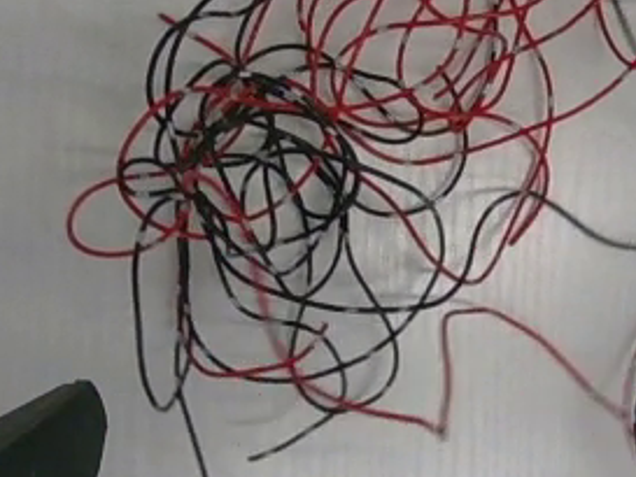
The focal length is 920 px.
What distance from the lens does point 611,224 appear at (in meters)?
0.268

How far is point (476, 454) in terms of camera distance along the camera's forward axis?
0.879 ft

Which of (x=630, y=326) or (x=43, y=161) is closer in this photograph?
(x=43, y=161)

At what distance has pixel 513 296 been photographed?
0.266 metres

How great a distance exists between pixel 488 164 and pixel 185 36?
0.303ft

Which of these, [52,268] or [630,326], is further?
[630,326]

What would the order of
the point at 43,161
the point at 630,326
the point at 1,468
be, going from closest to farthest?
the point at 1,468
the point at 43,161
the point at 630,326

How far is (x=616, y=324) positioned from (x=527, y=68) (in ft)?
0.270

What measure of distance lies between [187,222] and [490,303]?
3.60 inches

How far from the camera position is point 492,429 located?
268mm

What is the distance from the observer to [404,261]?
261 millimetres

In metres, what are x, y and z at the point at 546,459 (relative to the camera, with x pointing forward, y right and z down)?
(0.271, 0.069, 0.069)

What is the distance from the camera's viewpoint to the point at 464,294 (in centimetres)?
26.4

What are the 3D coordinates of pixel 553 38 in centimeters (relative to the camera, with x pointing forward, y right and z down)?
(26.2, 6.7, -5.8)

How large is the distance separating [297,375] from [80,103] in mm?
96

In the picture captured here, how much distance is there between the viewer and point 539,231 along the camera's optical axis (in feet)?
0.871

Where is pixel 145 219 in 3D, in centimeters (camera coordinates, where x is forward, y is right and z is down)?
(25.0, -4.8, -0.4)

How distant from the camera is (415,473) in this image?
0.266m

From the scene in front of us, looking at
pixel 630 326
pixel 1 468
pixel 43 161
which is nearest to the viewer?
pixel 1 468

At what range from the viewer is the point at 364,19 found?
0.836 ft

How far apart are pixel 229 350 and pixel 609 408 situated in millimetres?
119

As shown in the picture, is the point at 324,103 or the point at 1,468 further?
the point at 324,103

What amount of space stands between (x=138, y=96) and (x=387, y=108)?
0.225 feet
